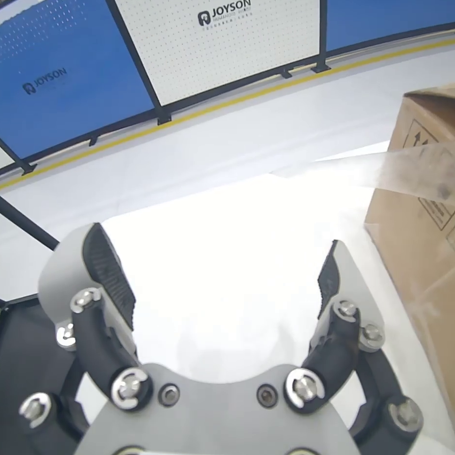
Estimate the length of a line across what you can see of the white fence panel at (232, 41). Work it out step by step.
Physical size ≈ 151.3 cm
Edge pixels: (130, 41), (319, 41)
Size in the image = 319 − 130 = 189 px
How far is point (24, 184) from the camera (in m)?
2.106
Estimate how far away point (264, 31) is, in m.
1.756
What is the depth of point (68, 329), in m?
0.082
